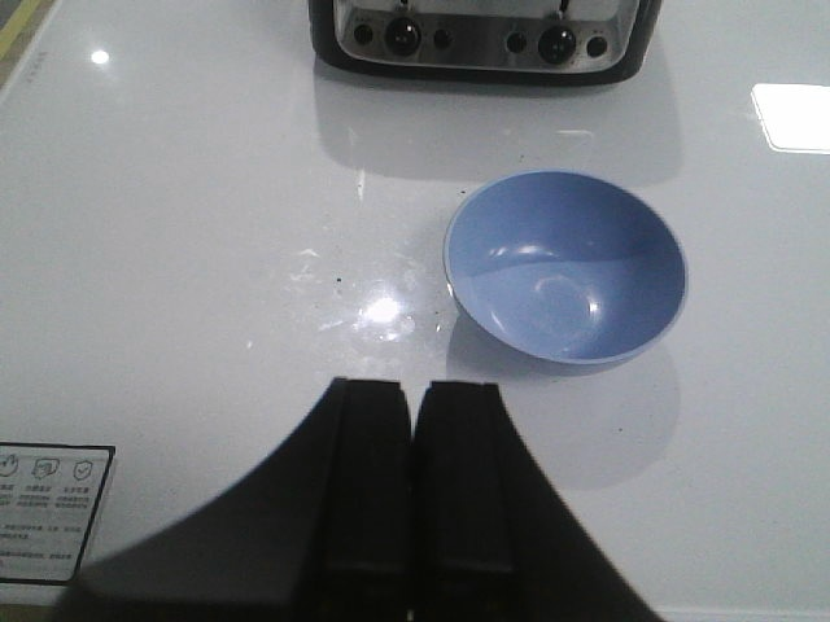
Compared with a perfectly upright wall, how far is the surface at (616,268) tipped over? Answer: 41°
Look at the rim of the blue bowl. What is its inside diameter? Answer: 12.5 centimeters
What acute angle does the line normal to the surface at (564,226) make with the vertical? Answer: 57°
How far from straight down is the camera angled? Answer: 32°
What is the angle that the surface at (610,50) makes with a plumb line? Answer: 17°
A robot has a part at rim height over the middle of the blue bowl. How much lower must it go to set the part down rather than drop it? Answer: 5.0 centimeters
